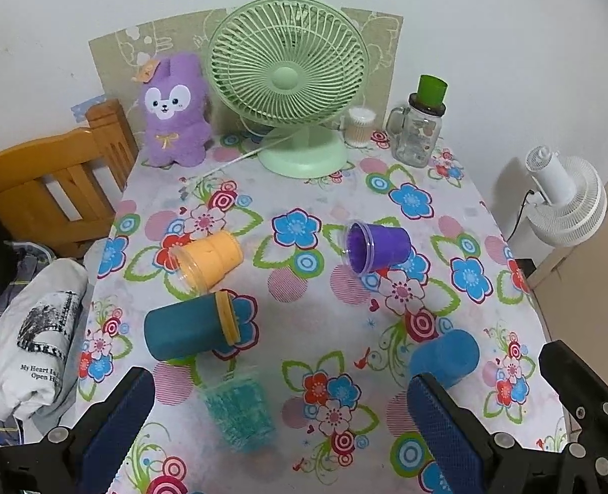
Input: Tell me the distance between the camera and the purple plush near (174,115). (Unit: inches) Leave out the unit.
Output: 19.2
Input: What's the depth of the point at (332,245) in this frame? (Unit: inches) Leave out the unit.
Output: 18.1
Input: Estimate the distance between the camera and the purple cup near (377,247). (Unit: inches) Leave out the unit.
Output: 15.2
Input: From where this photo was taken, how far away is the point at (277,118)? (Unit: inches) Leave out the unit.
Output: 16.7
Input: What depth would a depth sensor at the camera report for the green desk fan near (288,83)? (Unit: inches) Leave out the unit.
Output: 14.2
